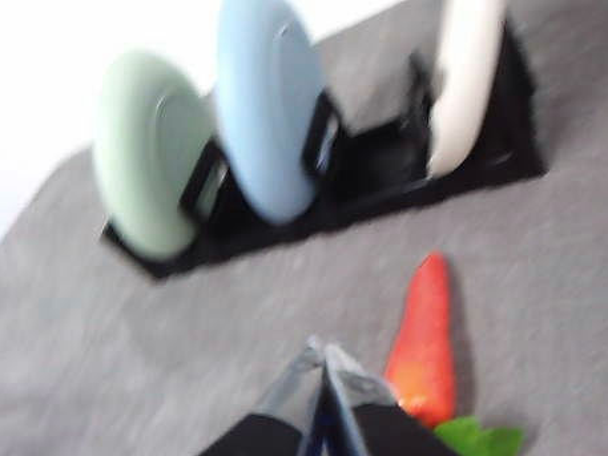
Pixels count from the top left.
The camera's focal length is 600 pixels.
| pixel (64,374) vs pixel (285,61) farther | pixel (64,374) |
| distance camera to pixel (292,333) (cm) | 47 |
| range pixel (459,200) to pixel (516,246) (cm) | 8 |
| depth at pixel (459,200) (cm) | 47 |
